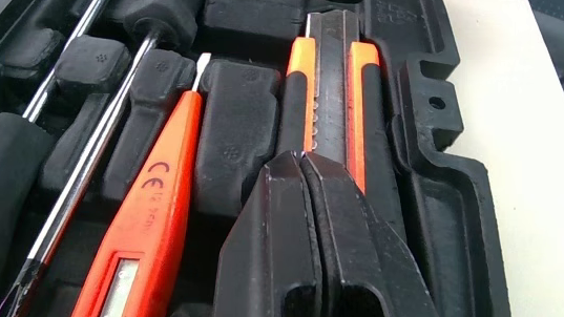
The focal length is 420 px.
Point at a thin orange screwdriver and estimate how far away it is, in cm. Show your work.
Location: (141, 249)
Edge pixels: (103, 237), (177, 267)
Size in pixels = sqrt((177 - 103)^2 + (267 - 237)^2) = 80 px
Physical size ≈ 1.7 cm
Distance from the camera = focal length * physical size / size in pixels = 420 * 1.7 / 80 = 8.9 cm
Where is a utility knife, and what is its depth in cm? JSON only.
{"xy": [330, 82], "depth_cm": 12.8}
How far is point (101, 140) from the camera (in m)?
0.109
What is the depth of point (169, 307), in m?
0.091
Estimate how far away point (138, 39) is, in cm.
14.0
